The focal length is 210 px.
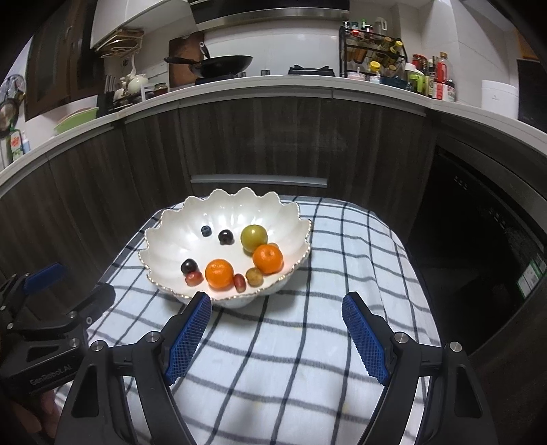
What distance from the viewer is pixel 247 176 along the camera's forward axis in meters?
0.827

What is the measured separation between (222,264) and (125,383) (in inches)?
9.18

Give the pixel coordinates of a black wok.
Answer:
[222, 65]

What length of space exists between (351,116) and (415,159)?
11.87 inches

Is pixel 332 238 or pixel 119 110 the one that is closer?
pixel 332 238

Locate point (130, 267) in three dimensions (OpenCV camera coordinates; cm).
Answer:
(-29.1, 6.3, 34.4)

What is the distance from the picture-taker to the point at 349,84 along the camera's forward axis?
0.523 meters

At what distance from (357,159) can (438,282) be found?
55.6cm

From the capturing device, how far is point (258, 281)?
305 millimetres

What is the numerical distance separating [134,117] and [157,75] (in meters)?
0.684

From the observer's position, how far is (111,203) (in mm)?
787

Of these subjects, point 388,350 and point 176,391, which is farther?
point 176,391

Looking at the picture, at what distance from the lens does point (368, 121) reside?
0.606 meters

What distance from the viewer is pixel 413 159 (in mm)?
644

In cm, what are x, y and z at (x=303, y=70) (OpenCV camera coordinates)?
(11.2, -69.9, 68.6)

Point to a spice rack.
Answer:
[373, 51]

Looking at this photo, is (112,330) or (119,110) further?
(119,110)

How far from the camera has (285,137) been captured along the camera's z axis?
0.706 m

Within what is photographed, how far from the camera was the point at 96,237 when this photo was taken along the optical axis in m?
0.707
